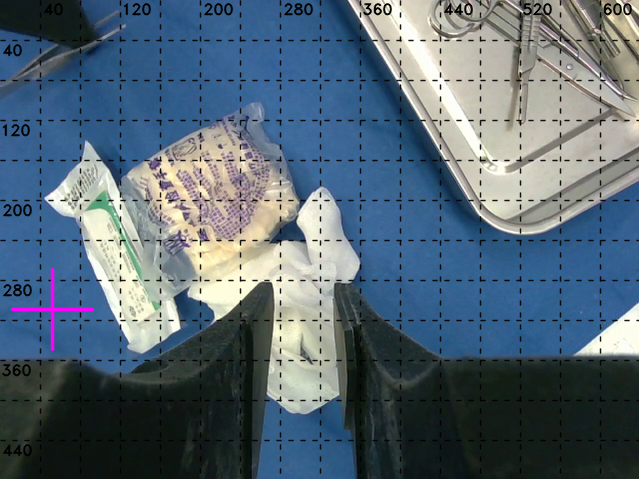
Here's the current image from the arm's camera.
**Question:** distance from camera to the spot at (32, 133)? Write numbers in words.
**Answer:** ten inches

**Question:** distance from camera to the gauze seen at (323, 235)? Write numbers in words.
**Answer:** nine inches

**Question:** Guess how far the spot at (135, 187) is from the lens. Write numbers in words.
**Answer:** nine inches

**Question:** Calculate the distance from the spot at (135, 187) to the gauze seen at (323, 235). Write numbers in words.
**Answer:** five inches

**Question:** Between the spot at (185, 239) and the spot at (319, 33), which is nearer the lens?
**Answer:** the spot at (185, 239)

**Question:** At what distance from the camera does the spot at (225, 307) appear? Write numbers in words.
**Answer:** nine inches

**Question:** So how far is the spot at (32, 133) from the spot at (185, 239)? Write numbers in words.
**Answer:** six inches

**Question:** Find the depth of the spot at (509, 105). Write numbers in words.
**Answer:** nine inches

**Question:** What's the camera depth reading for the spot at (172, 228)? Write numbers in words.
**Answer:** eight inches

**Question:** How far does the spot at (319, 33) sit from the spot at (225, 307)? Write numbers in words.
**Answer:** seven inches

